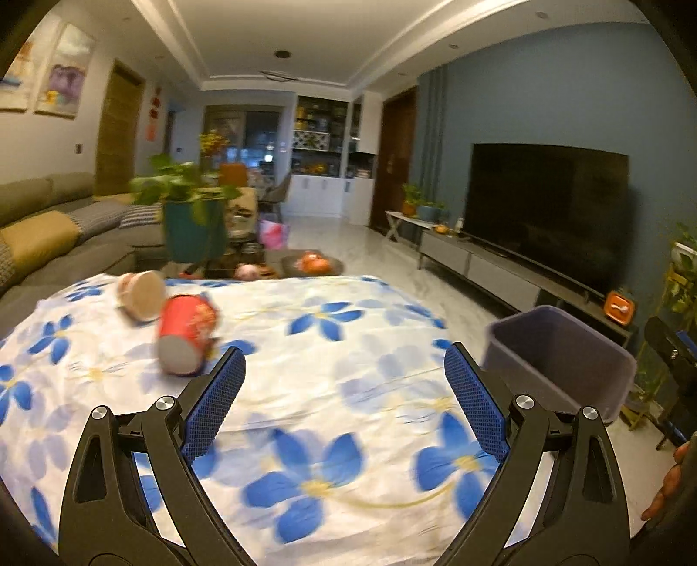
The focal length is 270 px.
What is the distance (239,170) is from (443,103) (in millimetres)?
2459

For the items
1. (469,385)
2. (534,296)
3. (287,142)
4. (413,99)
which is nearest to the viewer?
(469,385)

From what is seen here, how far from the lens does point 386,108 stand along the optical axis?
12.234ft

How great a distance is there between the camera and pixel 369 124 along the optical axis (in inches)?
154.53

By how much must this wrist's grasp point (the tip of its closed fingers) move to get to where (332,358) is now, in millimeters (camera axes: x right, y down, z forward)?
(-14, 44, 126)

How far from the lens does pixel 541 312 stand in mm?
366

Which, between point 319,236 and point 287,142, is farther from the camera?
point 287,142

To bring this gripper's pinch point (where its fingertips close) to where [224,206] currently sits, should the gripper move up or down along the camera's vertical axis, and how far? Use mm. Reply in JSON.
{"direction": "up", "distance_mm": 204}

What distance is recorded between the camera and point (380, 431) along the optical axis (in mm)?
182

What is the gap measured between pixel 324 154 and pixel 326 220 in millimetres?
1265

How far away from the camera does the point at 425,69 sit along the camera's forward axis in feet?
8.107

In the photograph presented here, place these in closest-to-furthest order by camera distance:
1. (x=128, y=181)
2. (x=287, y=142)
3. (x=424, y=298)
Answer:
(x=424, y=298) < (x=128, y=181) < (x=287, y=142)

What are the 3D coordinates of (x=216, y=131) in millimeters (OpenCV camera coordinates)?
(-2350, -2670, 3843)

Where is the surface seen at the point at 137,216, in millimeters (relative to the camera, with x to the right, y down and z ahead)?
(-1556, -468, 1486)

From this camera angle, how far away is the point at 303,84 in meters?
3.803

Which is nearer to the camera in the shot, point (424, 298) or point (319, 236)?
point (424, 298)

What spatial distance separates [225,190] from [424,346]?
0.510 metres

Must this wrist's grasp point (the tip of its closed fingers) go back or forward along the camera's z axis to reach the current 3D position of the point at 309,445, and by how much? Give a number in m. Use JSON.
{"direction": "forward", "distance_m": 0.045}

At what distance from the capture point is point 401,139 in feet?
11.150

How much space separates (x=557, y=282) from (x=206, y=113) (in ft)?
17.856

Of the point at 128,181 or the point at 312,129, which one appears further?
the point at 312,129

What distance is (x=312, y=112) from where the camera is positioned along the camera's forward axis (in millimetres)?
4154

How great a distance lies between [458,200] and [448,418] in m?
2.577

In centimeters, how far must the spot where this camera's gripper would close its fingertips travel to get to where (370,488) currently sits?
11.0

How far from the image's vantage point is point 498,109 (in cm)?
169.1

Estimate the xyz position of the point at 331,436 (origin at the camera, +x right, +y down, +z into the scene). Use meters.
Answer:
(-0.012, 0.124, 0.184)

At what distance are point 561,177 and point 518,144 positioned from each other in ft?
1.482
